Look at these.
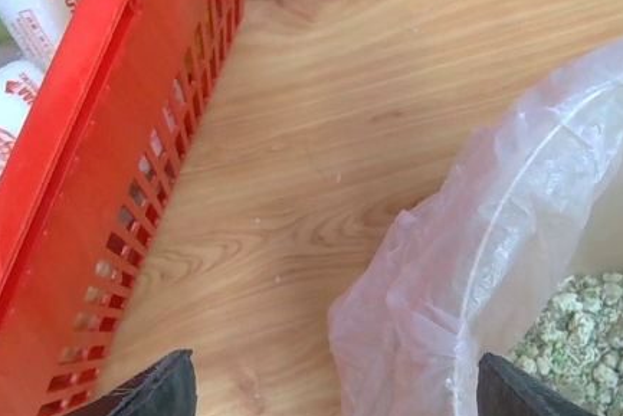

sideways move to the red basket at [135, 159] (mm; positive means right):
-102
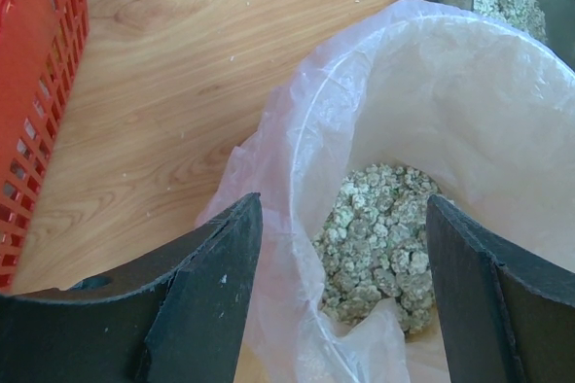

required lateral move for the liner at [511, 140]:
right
